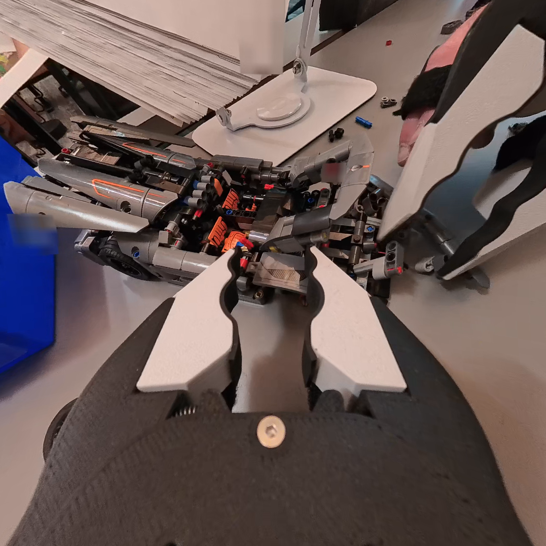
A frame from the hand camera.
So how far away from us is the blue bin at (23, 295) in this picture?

19.9 cm.

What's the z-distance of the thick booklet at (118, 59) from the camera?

14.1 cm.

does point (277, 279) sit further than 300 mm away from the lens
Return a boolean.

False

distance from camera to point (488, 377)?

13.5 cm.

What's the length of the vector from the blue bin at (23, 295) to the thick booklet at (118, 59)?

20.3 cm.

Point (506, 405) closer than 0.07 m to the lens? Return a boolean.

False

